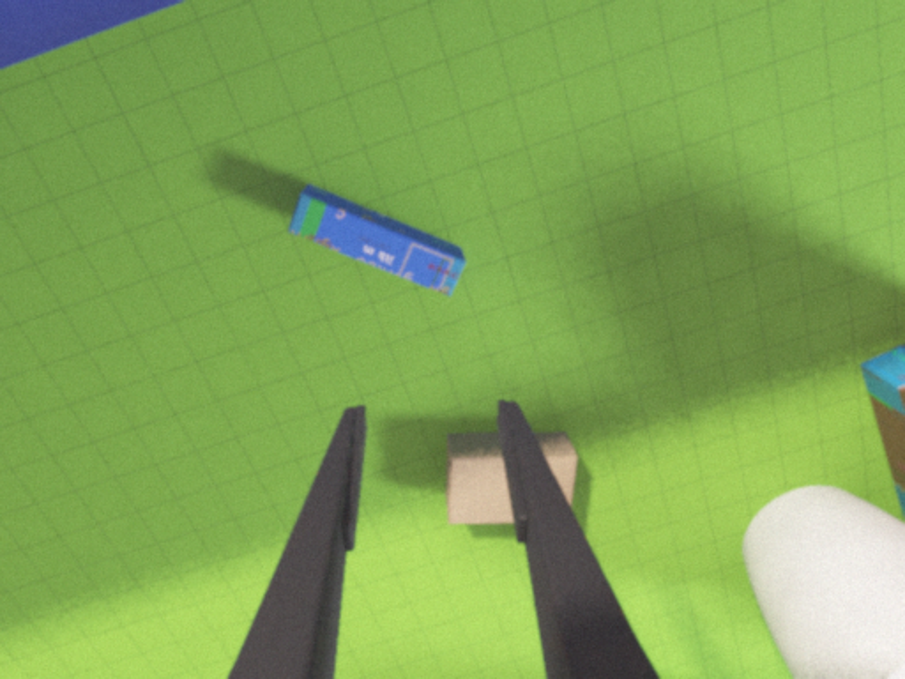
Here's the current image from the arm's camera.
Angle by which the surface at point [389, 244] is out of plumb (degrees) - 89 deg
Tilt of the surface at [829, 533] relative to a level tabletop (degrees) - 82 deg
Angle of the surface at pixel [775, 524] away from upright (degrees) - 13 deg
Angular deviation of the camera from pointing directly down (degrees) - 22 deg
